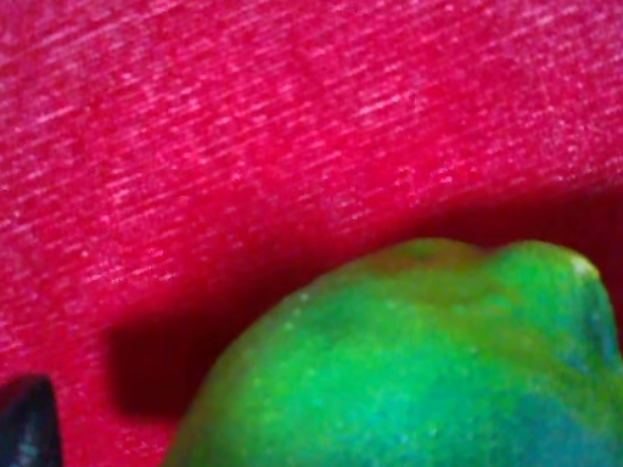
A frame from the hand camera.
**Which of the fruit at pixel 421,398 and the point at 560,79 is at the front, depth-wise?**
The fruit at pixel 421,398 is nearer the lens.

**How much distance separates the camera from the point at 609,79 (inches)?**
Looks like 4 in.

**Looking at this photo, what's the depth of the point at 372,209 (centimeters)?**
12 cm.

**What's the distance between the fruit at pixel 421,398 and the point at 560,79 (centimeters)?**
Close to 6 cm.

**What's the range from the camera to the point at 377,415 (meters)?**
It's 0.07 m away.

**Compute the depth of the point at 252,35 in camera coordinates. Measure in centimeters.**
It's roughly 11 cm from the lens.

